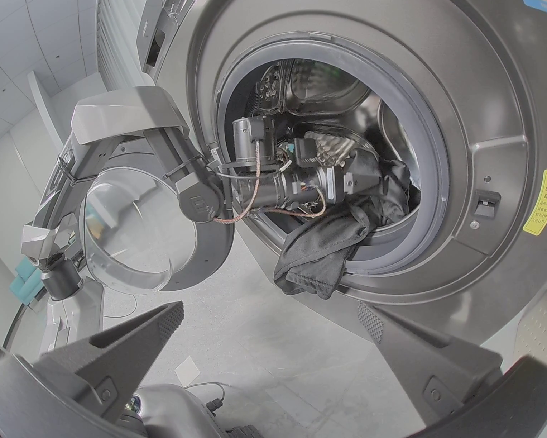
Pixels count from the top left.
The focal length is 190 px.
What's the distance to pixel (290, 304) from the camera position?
Approximately 602 millimetres
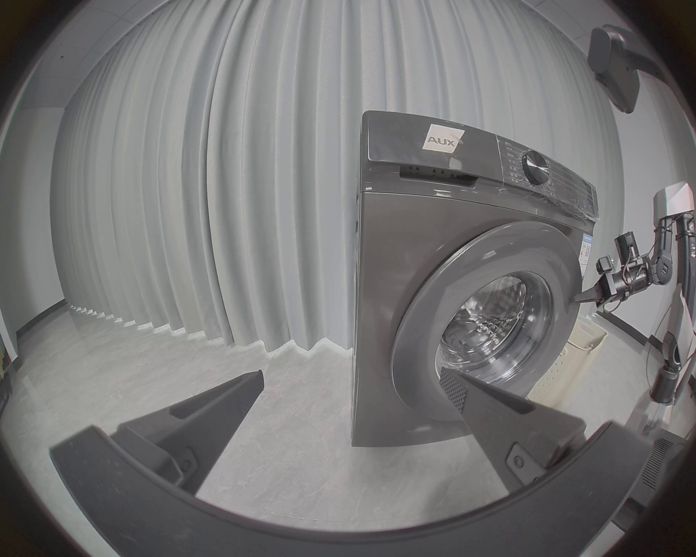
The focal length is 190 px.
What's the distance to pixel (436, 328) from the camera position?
Approximately 294 millimetres
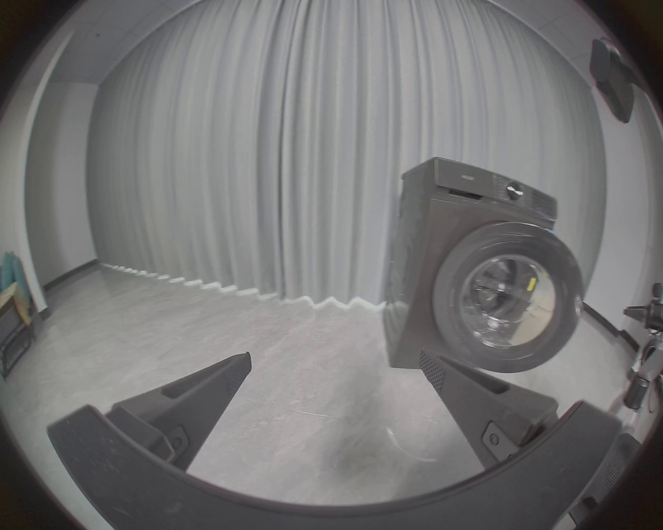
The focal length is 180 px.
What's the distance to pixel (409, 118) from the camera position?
Approximately 783 millimetres
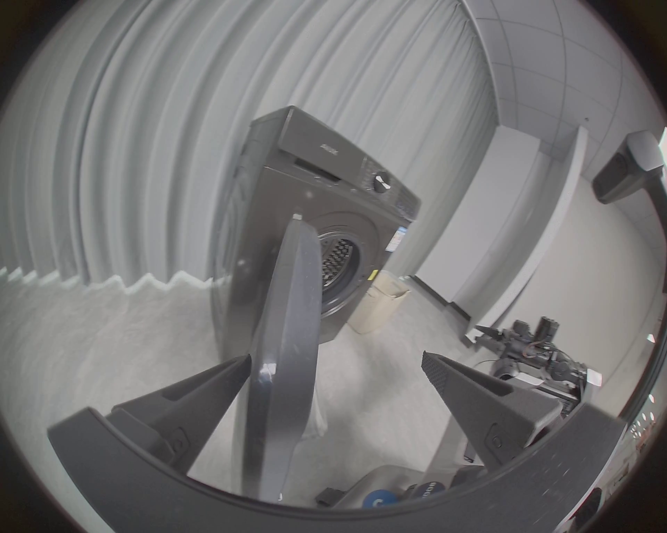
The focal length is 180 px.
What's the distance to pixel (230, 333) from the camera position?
Approximately 502 millimetres
